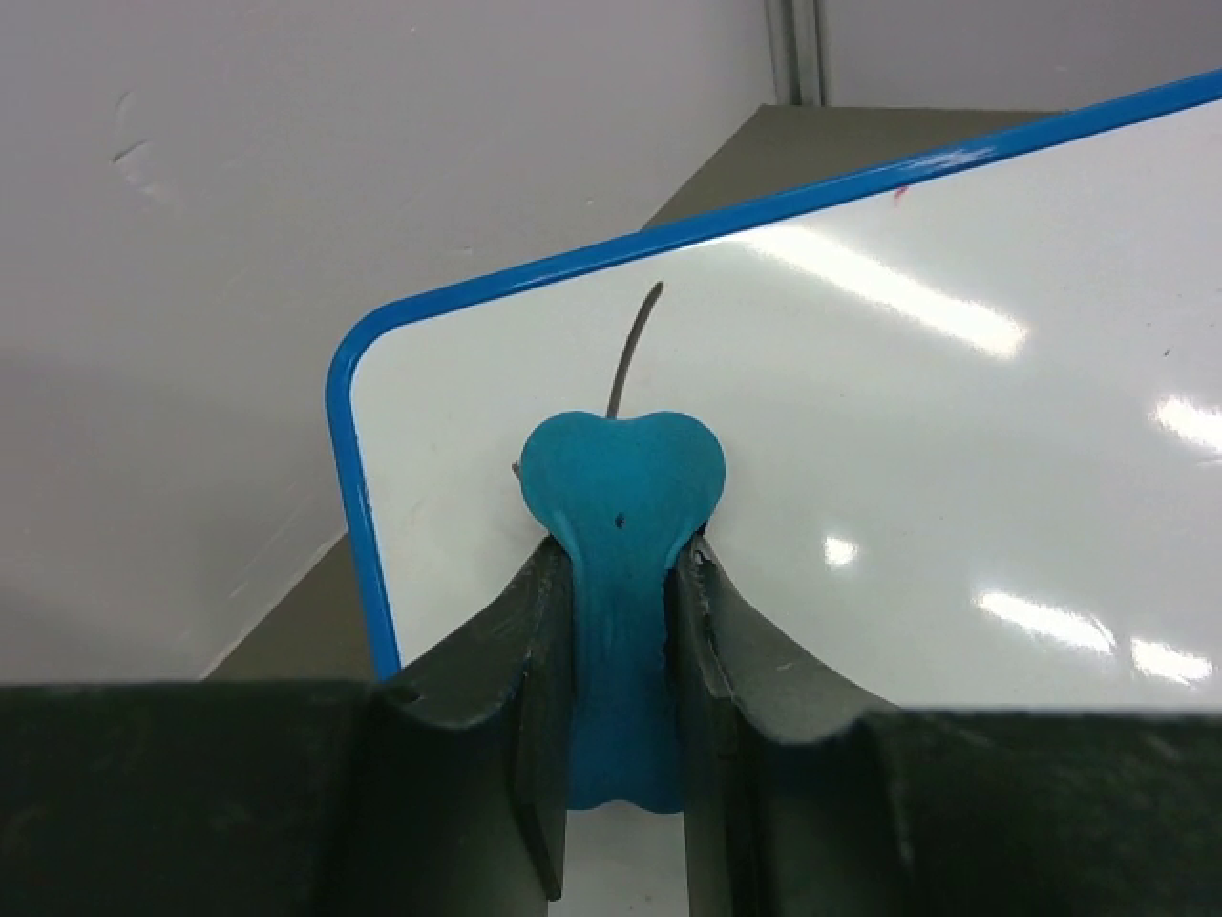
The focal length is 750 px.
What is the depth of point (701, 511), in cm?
12.5
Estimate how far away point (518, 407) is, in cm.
16.4
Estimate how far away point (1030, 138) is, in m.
0.147
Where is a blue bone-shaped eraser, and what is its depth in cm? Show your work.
Position in the image: (621, 491)
Endpoints: (616, 798), (623, 420)
Span in the image = √((623 − 616)² + (798 − 420)²) = 378 px
Real span ≈ 6.2 cm
Distance = focal length × real span ÷ span in the image = 750 × 6.2 ÷ 378 = 12.3 cm
